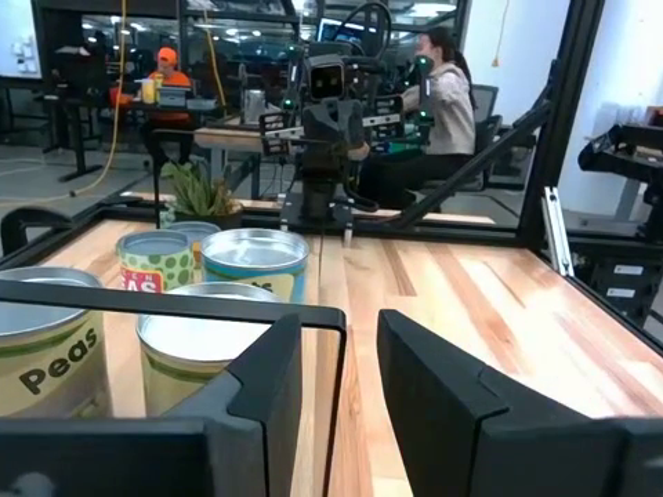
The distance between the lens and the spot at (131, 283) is 386 mm.
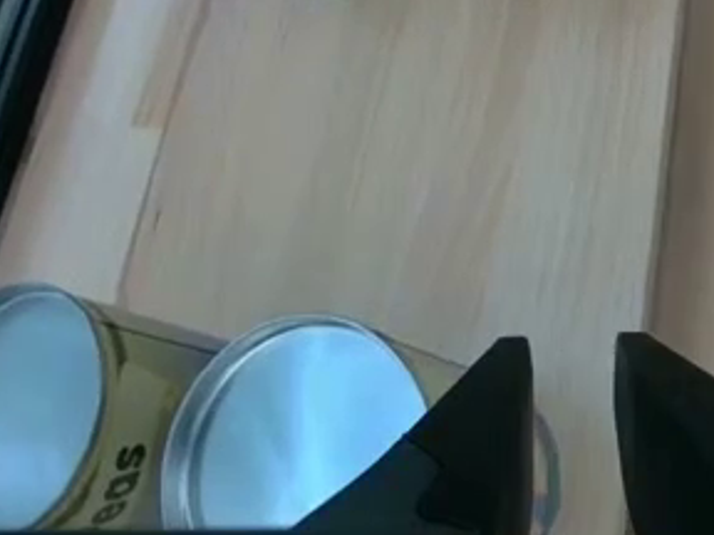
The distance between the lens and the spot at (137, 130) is 444 mm.
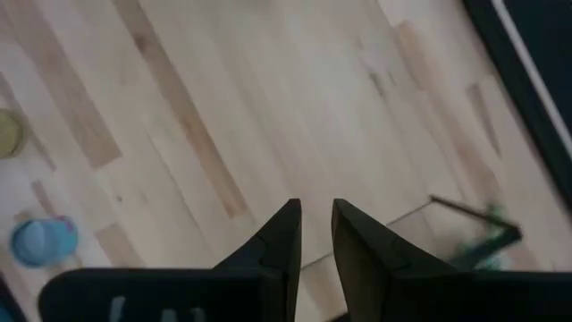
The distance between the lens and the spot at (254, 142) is 342 mm.
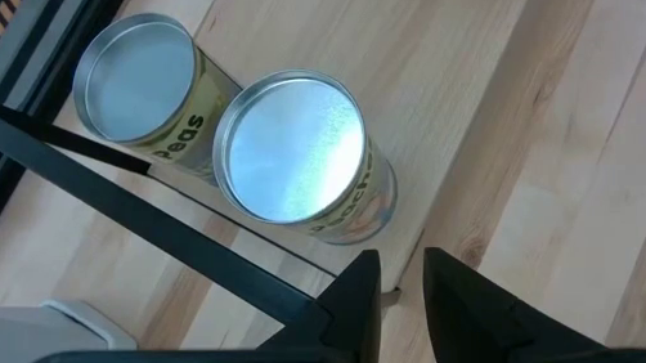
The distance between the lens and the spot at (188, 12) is 404 mm.
